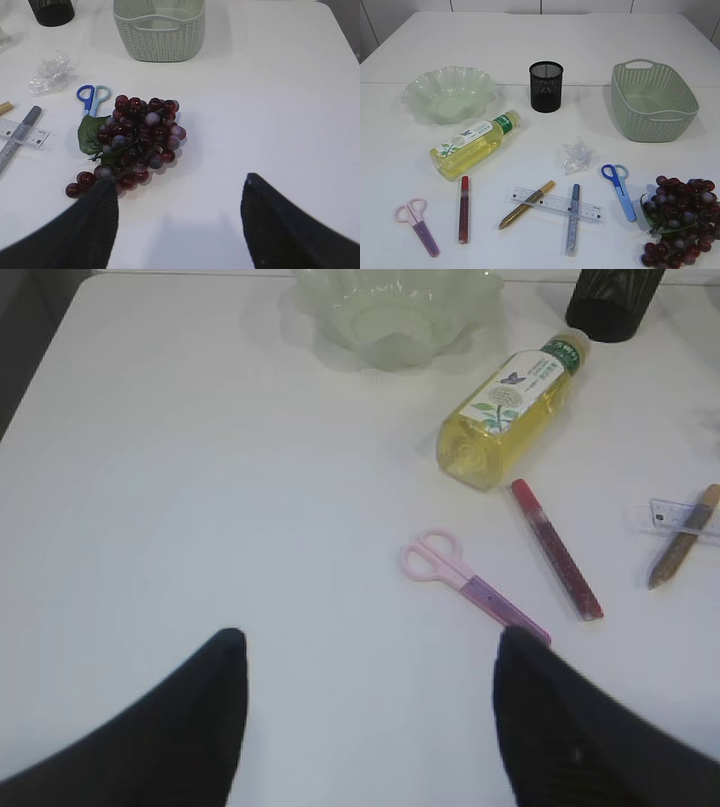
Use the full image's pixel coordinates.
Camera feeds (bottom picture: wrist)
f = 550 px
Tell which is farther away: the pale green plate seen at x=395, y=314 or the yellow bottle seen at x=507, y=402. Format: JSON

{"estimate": "pale green plate"}

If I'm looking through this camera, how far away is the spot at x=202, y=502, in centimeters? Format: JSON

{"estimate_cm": 44.9}

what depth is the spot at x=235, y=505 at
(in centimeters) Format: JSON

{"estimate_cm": 44.8}

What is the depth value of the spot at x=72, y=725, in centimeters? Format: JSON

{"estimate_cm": 33.8}

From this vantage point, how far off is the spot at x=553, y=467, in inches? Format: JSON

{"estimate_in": 19.2}

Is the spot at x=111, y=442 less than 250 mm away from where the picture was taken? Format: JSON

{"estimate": false}

